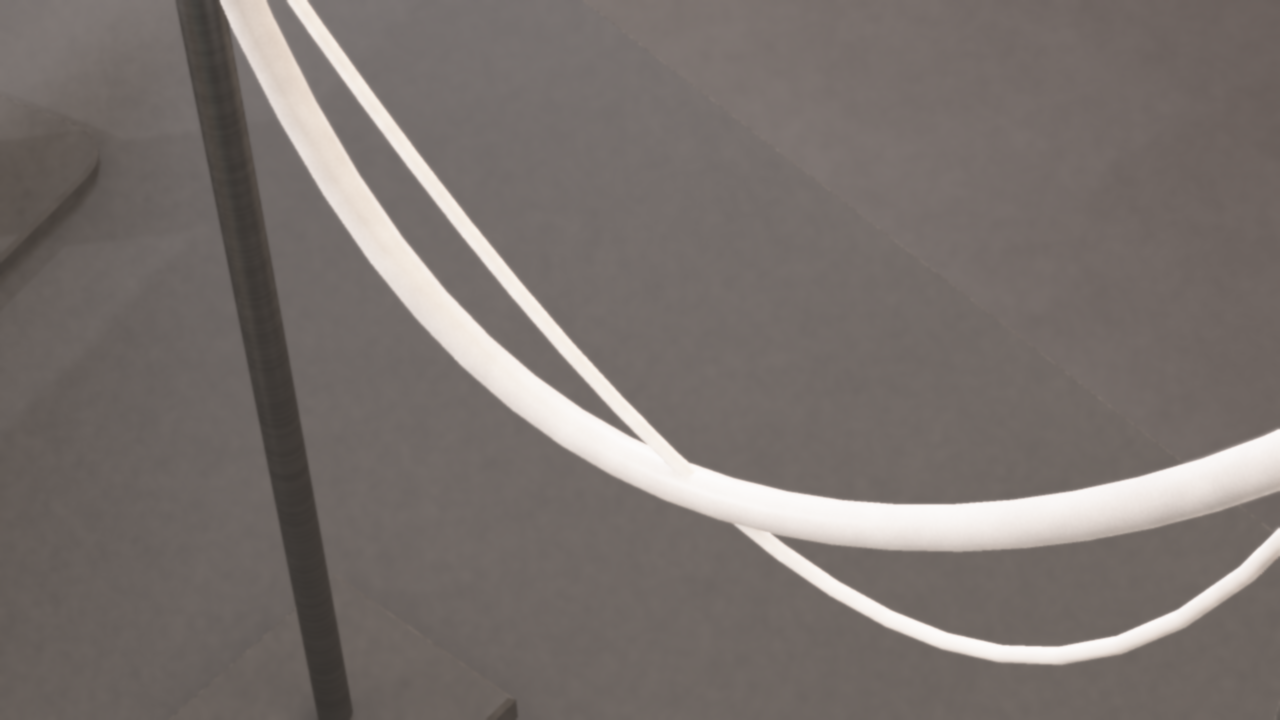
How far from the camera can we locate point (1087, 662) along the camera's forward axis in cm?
97.4

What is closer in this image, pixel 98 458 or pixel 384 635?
pixel 384 635

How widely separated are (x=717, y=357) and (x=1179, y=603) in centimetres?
21.8

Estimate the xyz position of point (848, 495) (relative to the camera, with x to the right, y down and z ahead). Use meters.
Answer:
(0.083, 0.054, 1.032)

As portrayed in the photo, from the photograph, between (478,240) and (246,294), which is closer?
(478,240)

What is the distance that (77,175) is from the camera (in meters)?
1.155

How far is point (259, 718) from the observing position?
948 millimetres

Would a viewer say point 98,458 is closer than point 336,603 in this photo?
No

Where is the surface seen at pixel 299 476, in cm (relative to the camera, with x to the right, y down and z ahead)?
(-11.0, 3.8, 84.3)

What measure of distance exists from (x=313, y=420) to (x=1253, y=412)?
3.418 ft

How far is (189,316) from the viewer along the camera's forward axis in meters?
1.108

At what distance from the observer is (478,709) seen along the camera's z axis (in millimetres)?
948

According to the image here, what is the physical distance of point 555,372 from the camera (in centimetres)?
108.1

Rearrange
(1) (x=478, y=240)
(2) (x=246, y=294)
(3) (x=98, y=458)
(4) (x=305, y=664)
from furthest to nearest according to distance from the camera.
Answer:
1. (3) (x=98, y=458)
2. (4) (x=305, y=664)
3. (2) (x=246, y=294)
4. (1) (x=478, y=240)

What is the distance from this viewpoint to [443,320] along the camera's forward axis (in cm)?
71.4

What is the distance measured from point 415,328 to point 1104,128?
1.158 m

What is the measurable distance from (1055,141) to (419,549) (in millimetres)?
1218

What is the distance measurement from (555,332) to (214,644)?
0.356 metres

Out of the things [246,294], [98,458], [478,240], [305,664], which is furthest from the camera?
[98,458]

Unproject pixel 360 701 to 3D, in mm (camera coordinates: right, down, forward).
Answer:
(-102, 125, 952)

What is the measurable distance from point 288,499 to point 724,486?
22.5 cm

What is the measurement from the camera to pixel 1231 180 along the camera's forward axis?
6.872ft

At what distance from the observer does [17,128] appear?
1177 mm
